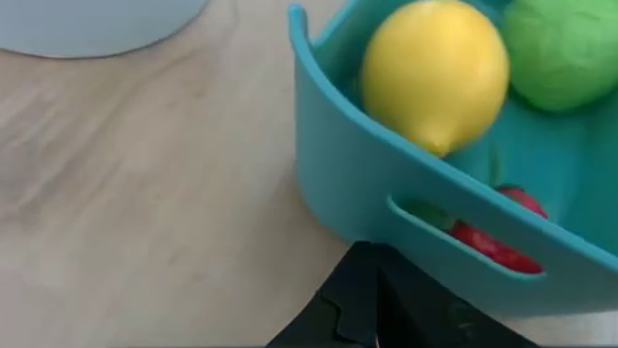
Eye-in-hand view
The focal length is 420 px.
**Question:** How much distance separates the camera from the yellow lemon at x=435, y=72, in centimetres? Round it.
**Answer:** Somewhere near 11 cm.

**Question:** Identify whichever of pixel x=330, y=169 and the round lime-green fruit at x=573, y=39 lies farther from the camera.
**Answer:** The round lime-green fruit at x=573, y=39 is farther.

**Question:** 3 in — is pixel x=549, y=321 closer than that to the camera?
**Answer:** No.

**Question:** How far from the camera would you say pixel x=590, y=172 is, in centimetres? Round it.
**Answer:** The camera is 14 cm from pixel x=590, y=172.

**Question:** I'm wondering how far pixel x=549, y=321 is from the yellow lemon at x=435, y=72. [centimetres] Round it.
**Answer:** About 8 cm.

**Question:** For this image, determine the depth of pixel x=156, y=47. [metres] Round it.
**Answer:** Its depth is about 0.15 m.

